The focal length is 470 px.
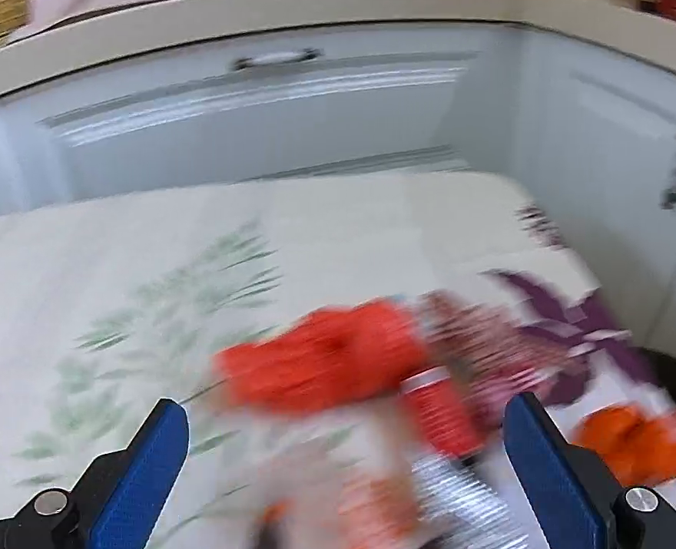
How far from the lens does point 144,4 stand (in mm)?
516

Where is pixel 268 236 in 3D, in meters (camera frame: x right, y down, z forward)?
(-0.054, -0.029, 0.363)

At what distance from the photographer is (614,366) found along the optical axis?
23.6 cm

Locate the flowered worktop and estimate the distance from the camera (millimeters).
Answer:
(31, 289), 323 millimeters

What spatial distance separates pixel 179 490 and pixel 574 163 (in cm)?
70.5

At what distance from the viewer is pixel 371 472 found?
0.654 ft

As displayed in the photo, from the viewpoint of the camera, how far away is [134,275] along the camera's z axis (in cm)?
33.1

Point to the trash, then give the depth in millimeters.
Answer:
[443,414], 197 millimeters

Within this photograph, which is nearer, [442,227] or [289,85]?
[442,227]

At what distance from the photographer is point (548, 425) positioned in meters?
0.09

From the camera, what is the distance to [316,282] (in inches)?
12.37

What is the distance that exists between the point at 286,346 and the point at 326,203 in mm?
209

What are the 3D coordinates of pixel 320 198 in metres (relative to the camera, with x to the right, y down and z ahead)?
(-0.015, -0.067, 0.409)

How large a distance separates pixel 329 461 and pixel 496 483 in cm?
7.7

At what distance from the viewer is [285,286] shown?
0.31m

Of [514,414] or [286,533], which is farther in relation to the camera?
[286,533]

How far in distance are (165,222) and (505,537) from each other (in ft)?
1.16

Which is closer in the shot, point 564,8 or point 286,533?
point 286,533

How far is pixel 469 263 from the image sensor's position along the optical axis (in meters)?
0.32
